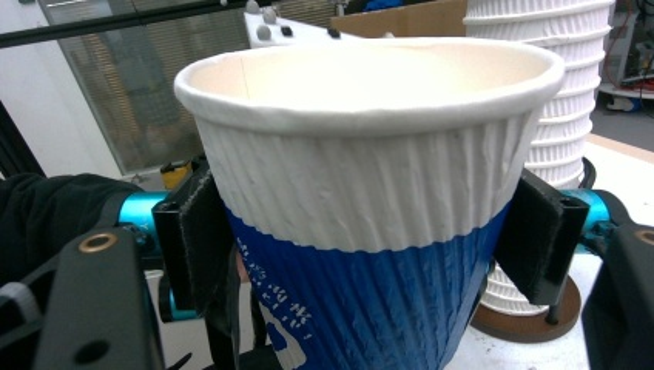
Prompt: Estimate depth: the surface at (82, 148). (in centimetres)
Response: 241.8

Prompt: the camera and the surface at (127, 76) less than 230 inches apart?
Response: yes

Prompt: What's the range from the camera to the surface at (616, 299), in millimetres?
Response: 64

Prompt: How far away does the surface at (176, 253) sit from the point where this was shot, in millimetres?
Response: 76

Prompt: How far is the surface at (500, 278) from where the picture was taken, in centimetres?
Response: 25.4

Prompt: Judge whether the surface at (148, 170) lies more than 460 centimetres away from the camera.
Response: no

